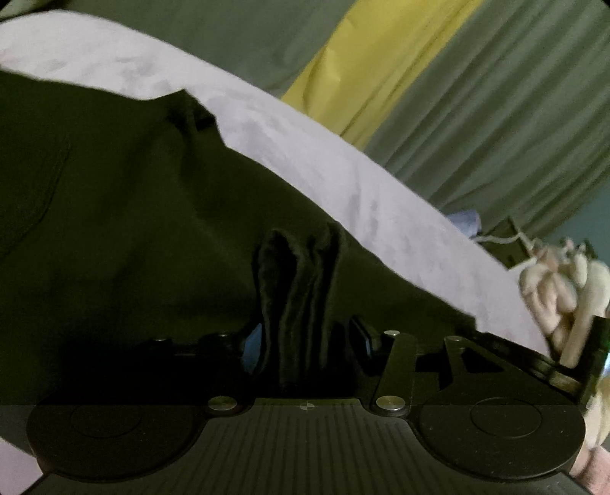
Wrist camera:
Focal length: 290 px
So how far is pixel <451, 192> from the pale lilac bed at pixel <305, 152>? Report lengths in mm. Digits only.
1300
